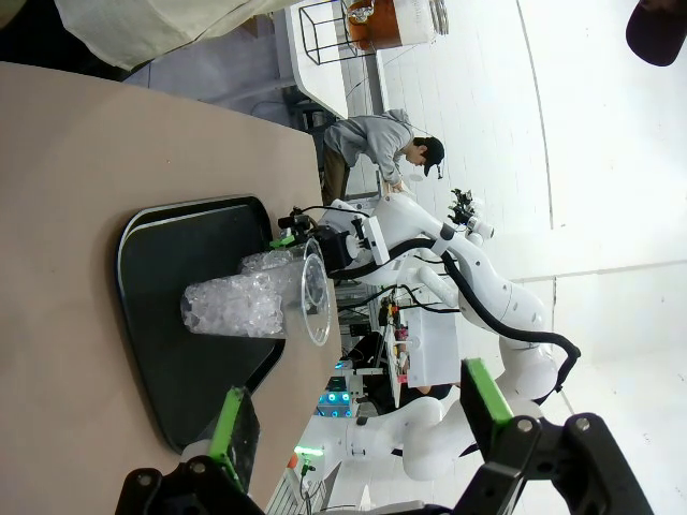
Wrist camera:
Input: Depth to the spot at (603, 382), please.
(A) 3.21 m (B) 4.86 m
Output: A
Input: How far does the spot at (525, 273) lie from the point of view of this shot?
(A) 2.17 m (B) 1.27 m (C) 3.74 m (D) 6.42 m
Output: C
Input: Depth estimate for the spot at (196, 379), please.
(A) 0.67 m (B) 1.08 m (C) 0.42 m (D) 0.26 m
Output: C
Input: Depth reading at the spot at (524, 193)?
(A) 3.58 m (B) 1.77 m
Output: A
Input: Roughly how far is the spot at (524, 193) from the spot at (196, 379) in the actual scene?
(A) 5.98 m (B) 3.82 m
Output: B
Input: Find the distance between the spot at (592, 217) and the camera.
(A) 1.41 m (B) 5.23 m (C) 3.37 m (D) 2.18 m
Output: C
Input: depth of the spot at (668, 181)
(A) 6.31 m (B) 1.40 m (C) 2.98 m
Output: C
